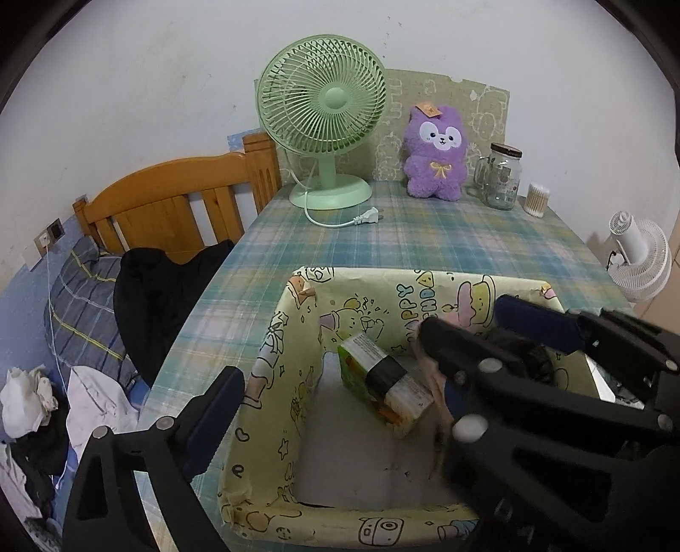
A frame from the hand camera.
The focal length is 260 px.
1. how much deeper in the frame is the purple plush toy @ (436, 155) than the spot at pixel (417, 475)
29.4 centimetres
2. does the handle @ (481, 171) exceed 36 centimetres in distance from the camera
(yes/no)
Yes
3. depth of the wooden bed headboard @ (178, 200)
62.6 centimetres
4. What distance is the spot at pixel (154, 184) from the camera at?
58.5 centimetres
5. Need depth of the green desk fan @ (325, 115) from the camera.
32.0 centimetres
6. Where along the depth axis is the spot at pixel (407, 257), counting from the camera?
35.1 centimetres
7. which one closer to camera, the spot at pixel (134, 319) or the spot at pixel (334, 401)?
The spot at pixel (334, 401)
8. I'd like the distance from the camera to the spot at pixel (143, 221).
67.4 centimetres
